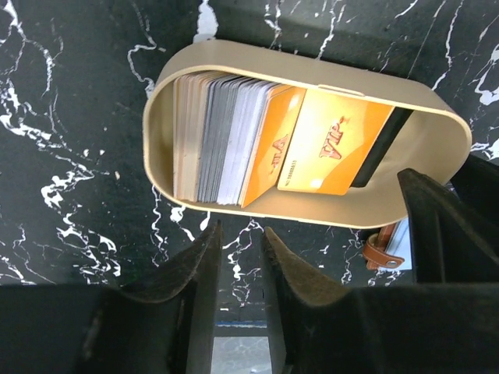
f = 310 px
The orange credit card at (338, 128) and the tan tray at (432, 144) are 0.068 m apart.
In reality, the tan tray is 0.105 m wide.
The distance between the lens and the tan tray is 0.202 m.
